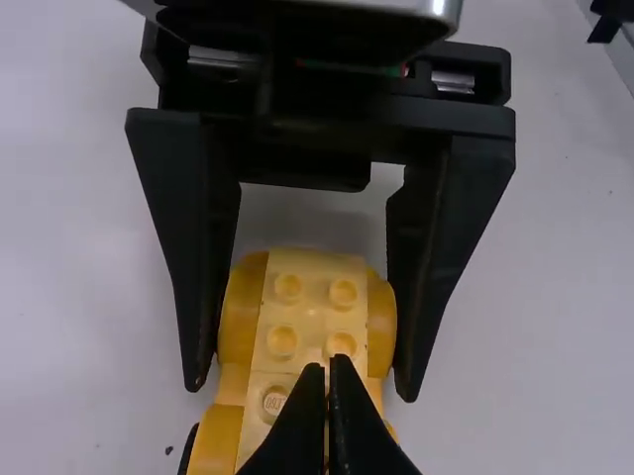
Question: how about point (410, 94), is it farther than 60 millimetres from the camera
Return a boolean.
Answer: True

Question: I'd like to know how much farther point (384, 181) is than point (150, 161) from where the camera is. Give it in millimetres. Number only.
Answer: 95

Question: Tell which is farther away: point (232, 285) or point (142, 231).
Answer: point (142, 231)

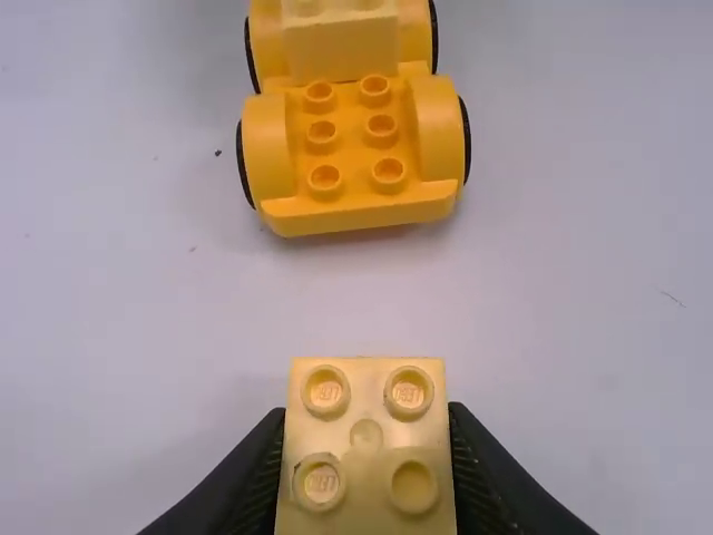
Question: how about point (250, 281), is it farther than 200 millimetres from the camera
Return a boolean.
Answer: False

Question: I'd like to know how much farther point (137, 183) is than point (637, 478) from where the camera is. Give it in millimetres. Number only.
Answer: 47

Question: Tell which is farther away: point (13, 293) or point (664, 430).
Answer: point (13, 293)

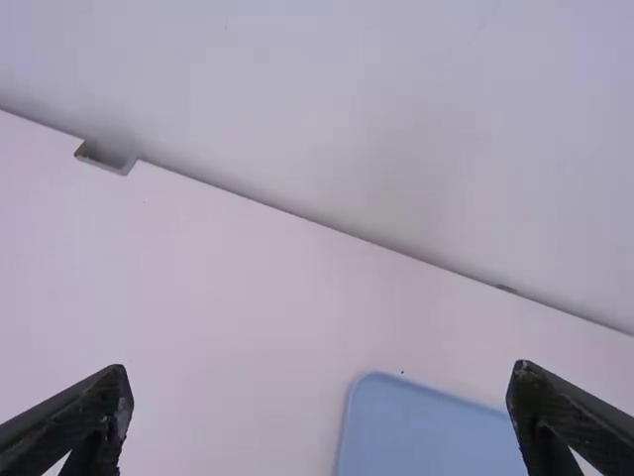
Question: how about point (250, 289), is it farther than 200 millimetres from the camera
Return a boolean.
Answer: True

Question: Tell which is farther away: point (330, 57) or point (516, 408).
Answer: point (330, 57)

